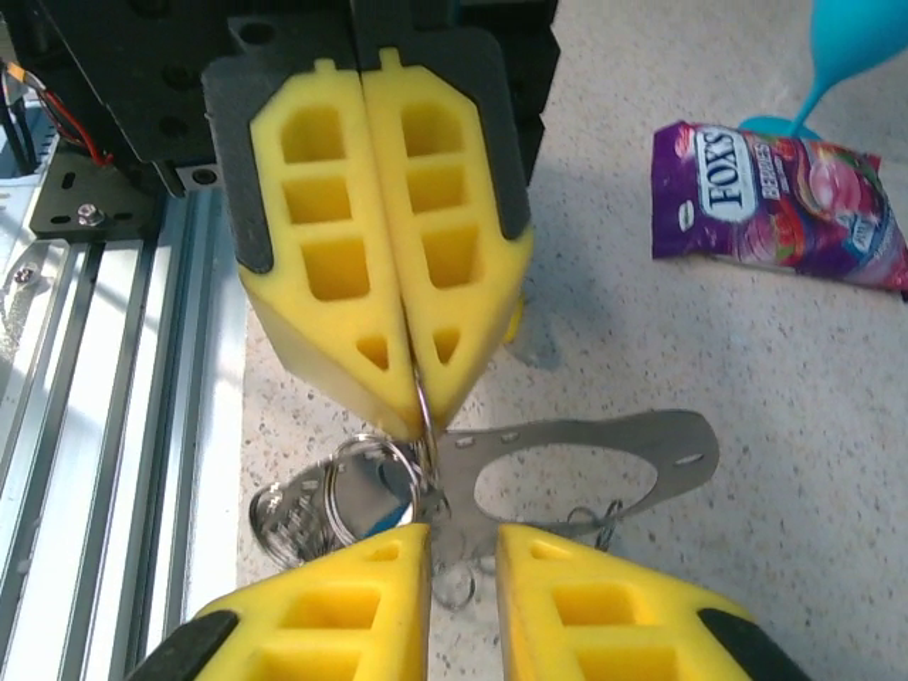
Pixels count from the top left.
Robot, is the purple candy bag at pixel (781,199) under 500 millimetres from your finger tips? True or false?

True.

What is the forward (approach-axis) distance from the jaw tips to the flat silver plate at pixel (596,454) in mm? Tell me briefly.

About 159 millimetres, forward only.

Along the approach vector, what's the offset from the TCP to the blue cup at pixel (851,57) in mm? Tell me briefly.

Looks like 333 millimetres.

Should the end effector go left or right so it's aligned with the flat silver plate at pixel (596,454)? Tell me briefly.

My answer: right.

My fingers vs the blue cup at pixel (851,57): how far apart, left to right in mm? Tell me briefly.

Should be 252 millimetres to the right.

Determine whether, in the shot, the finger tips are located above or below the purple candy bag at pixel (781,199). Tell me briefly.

The finger tips appear below the purple candy bag at pixel (781,199) in the shot.

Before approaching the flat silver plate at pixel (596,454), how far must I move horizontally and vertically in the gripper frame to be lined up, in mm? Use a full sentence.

It's 69 millimetres to the right and 101 millimetres down in the gripper's frame.

